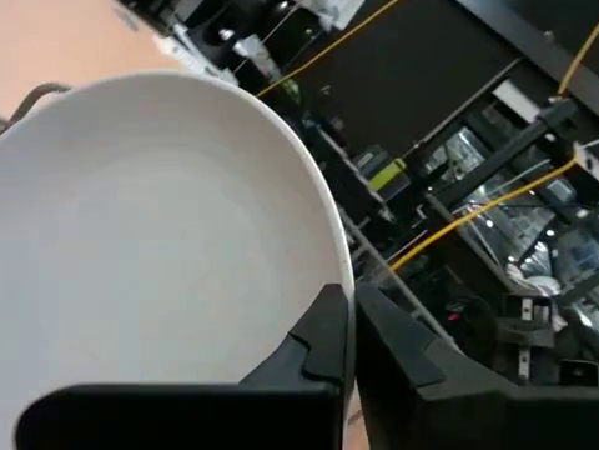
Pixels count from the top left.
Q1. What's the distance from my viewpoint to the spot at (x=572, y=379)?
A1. 0.471 m

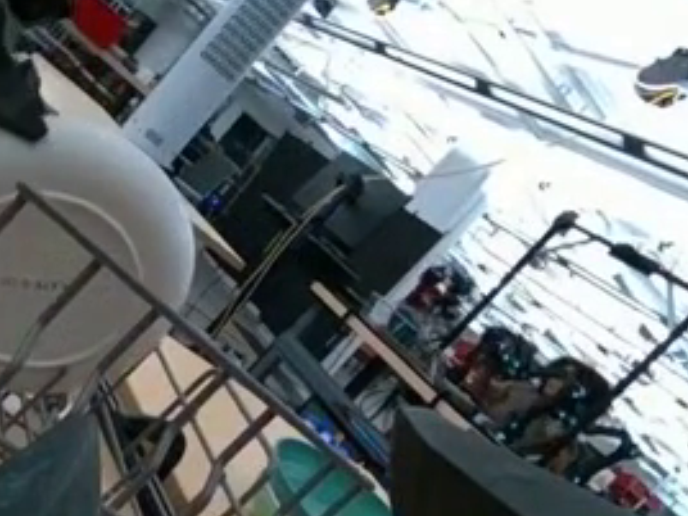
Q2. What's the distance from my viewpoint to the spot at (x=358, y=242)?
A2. 4.449 m

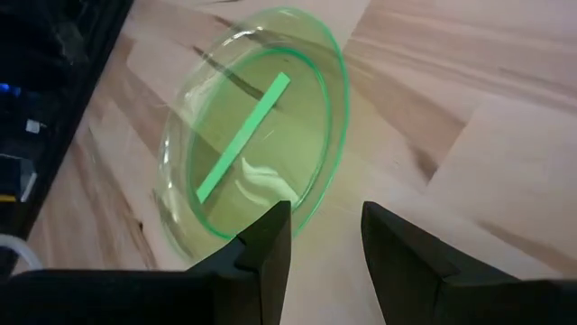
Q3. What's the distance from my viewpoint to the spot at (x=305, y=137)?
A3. 0.160 m

